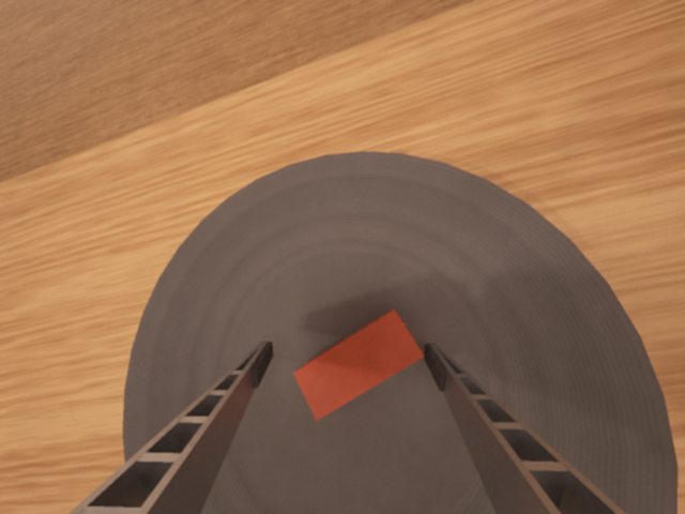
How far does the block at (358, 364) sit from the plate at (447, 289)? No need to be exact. Approximately 6 cm
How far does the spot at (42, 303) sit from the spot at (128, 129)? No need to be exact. Approximately 149 cm
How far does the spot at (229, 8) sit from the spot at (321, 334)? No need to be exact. Approximately 179 cm
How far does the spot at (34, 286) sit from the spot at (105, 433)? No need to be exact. Approximately 14 cm
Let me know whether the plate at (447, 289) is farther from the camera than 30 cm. Nope
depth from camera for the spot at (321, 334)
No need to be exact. Approximately 13 cm
